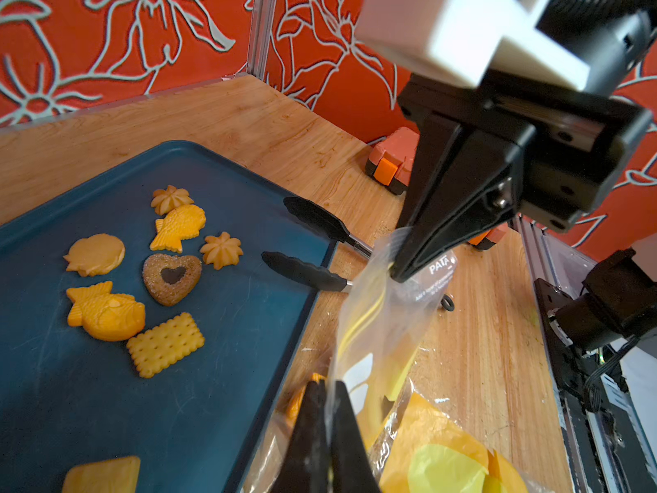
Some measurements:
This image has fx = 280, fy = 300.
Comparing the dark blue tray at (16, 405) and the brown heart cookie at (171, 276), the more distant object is the brown heart cookie.
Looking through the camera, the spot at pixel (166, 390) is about 0.211 metres away.
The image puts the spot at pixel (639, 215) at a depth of 0.568 metres.
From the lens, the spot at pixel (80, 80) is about 0.387 metres away.
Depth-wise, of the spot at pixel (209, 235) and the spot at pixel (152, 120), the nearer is the spot at pixel (209, 235).
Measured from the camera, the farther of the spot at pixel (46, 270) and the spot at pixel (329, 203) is the spot at pixel (329, 203).
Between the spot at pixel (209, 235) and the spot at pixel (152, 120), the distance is 0.239 metres.
